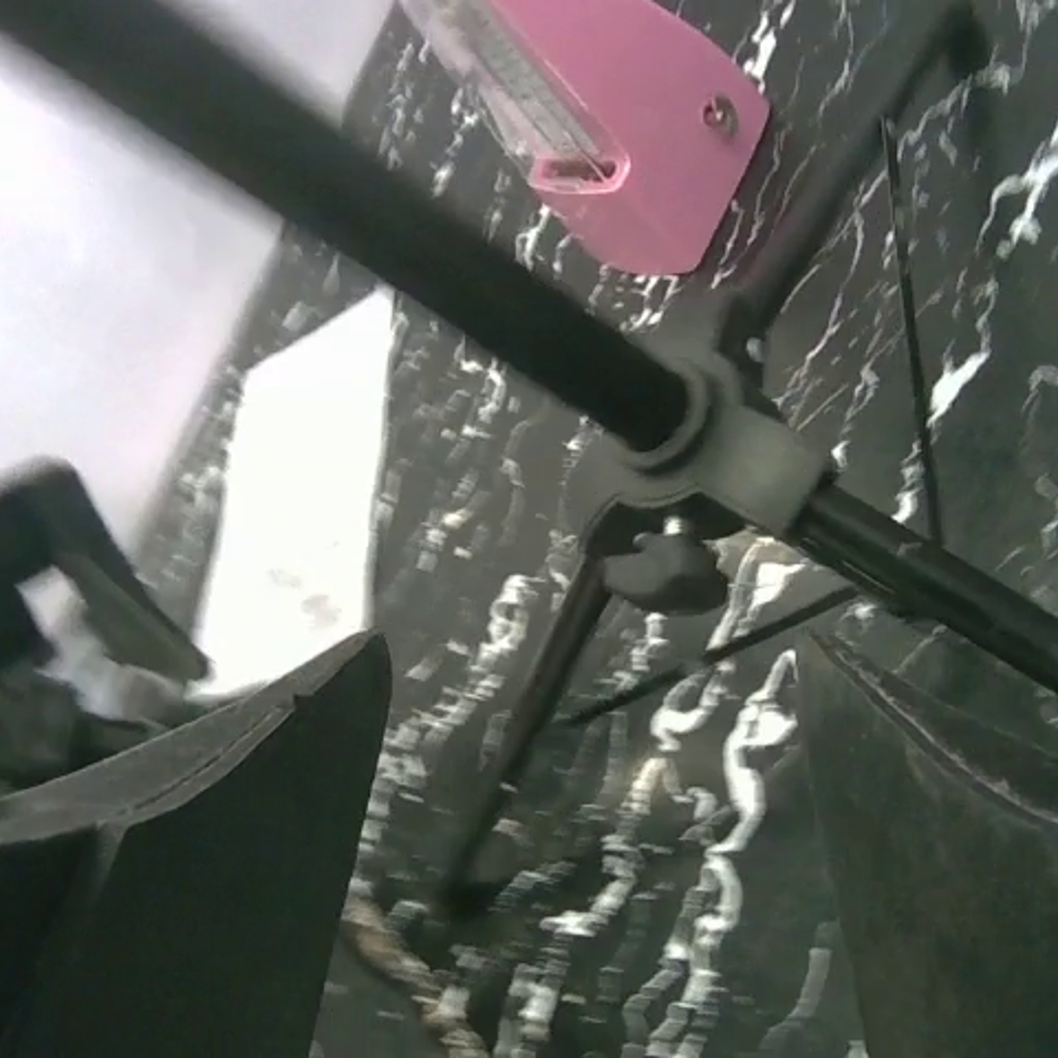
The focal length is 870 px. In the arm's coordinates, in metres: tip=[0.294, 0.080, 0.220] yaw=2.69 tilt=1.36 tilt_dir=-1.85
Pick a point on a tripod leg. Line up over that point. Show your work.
Tripod leg: at (569, 627)
Going straight down, the gripper lands at: (961, 797)
Offset right in the image ~ -0.060 m
Offset up in the image ~ 0.036 m
Image right, in the arm's axes = (cos(yaw), sin(yaw)) = (cos(2.69), sin(2.69)) = (-0.900, 0.436)
Image up, in the arm's axes = (-sin(yaw), cos(yaw)) = (-0.436, -0.900)
Move = offset right * image right + offset up * image up = -0.060 * (-0.900, 0.436) + 0.036 * (-0.436, -0.900) = (0.038, -0.059) m
Goal = tip + move = (0.294, 0.080) + (0.038, -0.059) = (0.332, 0.021) m
Distance to move = sqrt(0.038**2 + (-0.059)**2) = 0.070 m
Lined up to begin with (within 0.02 m)? 0.070 >= 0.02, so no
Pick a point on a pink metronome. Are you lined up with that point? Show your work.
Pink metronome: at (624, 115)
Going straight down, the gripper lands at: (961, 797)
Offset right in the image ~ -0.078 m
Offset up in the image ~ 0.311 m
Image right, in the arm's axes = (cos(yaw), sin(yaw)) = (cos(2.69), sin(2.69)) = (-0.900, 0.436)
Image up, in the arm's axes = (-sin(yaw), cos(yaw)) = (-0.436, -0.900)
Move = offset right * image right + offset up * image up = -0.078 * (-0.900, 0.436) + 0.311 * (-0.436, -0.900) = (-0.065, -0.314) m
Goal = tip + move = (0.294, 0.080) + (-0.065, -0.314) = (0.229, -0.234) m
Distance to move = sqrt((-0.065)**2 + (-0.314)**2) = 0.321 m
Lined up (within 0.02 m)? 0.321 >= 0.02, so no
